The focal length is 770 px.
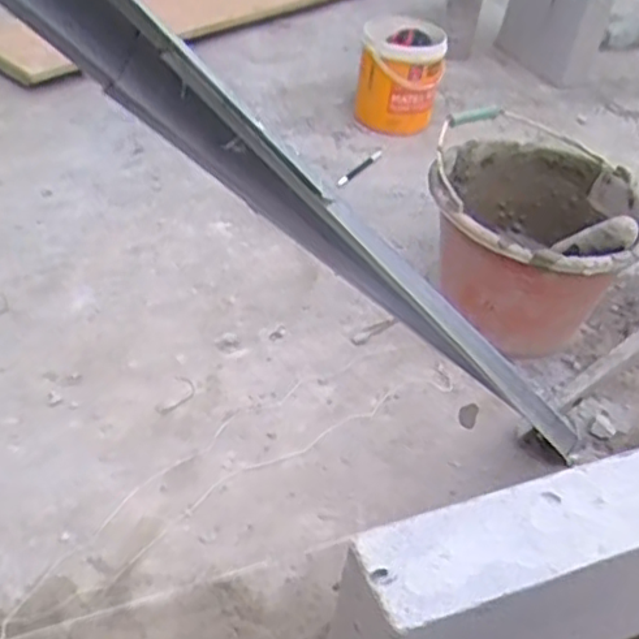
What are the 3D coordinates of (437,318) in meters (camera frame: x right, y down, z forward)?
(0.088, -0.001, 0.572)

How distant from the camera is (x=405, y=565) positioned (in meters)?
0.515

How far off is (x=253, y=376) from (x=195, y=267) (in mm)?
245

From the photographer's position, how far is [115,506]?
0.776 meters

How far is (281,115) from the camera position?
1.524 meters

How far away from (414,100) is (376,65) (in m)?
0.099

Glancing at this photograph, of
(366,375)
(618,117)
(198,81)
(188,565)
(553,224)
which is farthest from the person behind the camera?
(618,117)

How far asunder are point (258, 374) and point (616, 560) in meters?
0.506

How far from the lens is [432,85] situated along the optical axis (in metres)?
1.443

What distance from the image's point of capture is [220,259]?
1.132 metres

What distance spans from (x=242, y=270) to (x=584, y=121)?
100.2cm

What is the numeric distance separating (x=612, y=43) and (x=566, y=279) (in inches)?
59.19

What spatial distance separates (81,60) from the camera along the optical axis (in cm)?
33.7

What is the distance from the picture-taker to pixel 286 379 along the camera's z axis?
939 millimetres

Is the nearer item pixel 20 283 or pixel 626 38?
pixel 20 283

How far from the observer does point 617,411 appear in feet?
3.161

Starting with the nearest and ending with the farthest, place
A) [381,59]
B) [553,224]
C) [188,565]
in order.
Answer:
[188,565] → [553,224] → [381,59]

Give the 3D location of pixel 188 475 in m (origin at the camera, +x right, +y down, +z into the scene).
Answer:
(-0.141, 0.168, 0.821)

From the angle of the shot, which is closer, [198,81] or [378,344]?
[198,81]

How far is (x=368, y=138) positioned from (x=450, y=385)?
0.657 m

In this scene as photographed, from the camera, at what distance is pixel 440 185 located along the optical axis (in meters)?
0.950

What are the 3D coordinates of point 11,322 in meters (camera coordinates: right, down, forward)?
(-0.389, 0.003, 0.967)
